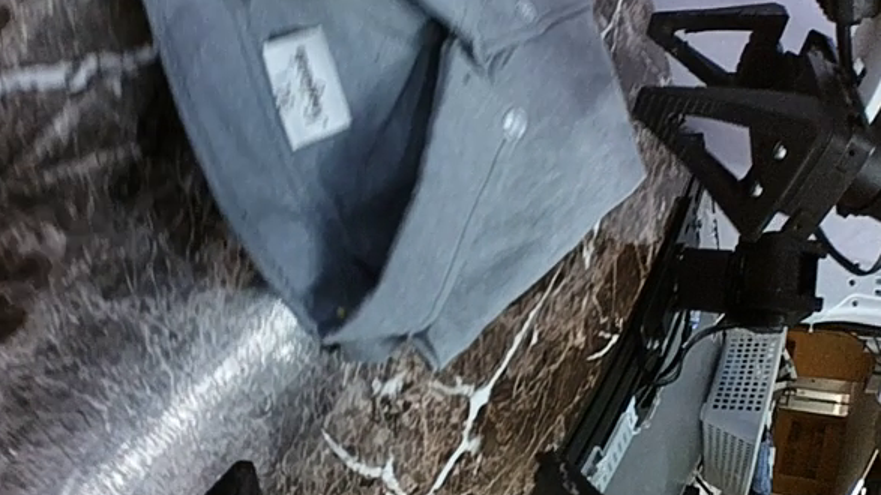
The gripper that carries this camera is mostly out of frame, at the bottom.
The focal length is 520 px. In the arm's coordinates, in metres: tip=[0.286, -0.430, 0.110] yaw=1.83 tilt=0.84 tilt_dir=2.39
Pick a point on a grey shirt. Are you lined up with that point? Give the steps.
Grey shirt: pixel (387, 104)
Spot straight below the gripper: (208, 372)
Offset right in the picture ~ 0.052 m
Offset up in the picture ~ 0.089 m
Picture right, in the arm's axes = (cos(yaw), sin(yaw)) = (cos(1.83), sin(1.83)) = (-0.256, 0.967)
Picture up, in the arm's axes = (-sin(yaw), cos(yaw)) = (-0.967, -0.256)
Move = offset right * picture right + offset up * picture up = 0.052 * (-0.256, 0.967) + 0.089 * (-0.967, -0.256) = (-0.099, 0.027) m
Target = tip + move = (0.286, -0.430) + (-0.099, 0.027) = (0.187, -0.403) m
Distance to move = sqrt((-0.099)**2 + 0.027**2) = 0.103 m
Lined up (within 0.02 m)? 0.103 >= 0.02, so no
